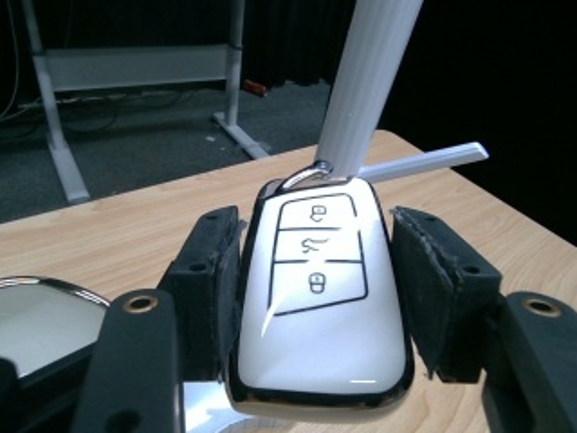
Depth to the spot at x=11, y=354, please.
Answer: Around 210 mm.
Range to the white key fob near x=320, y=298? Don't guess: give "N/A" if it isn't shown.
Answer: It's roughly 90 mm from the lens.
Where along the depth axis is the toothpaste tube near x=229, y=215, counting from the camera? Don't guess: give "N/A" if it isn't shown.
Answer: N/A
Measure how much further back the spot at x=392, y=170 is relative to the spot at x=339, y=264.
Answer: The gap is 60 mm.
